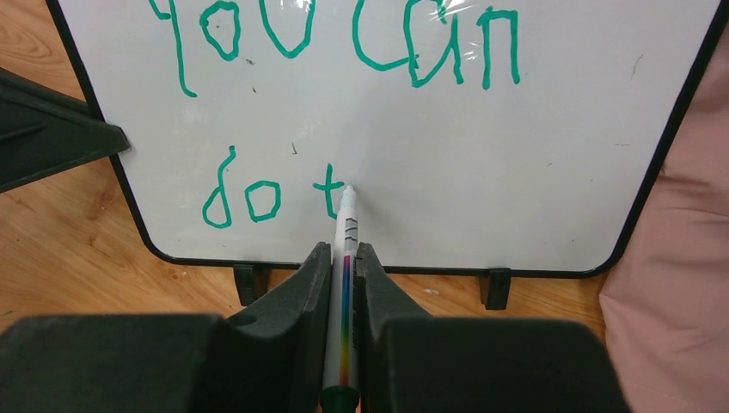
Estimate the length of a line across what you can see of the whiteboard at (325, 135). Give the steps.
True size ≈ 27.8 cm
Opposite edges: (127, 135), (661, 135)
Apparent size = 661 - 127 = 534 px
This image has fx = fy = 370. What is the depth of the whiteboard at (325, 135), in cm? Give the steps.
Depth = focal length · true size / apparent size = 370 · 27.8 / 534 = 19.3 cm
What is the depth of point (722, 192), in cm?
18.9
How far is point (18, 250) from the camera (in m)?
0.277
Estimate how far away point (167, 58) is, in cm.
18.0
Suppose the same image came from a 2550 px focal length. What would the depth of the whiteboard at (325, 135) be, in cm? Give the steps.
Depth = focal length · true size / apparent size = 2550 · 27.8 / 534 = 132.8 cm
